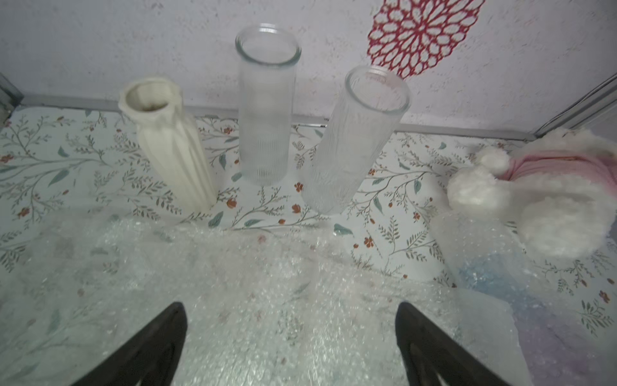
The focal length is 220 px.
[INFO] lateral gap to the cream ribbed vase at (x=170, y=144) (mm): left: 116
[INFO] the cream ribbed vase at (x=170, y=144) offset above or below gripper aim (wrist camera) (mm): up: 33
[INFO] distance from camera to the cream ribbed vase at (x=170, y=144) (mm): 203
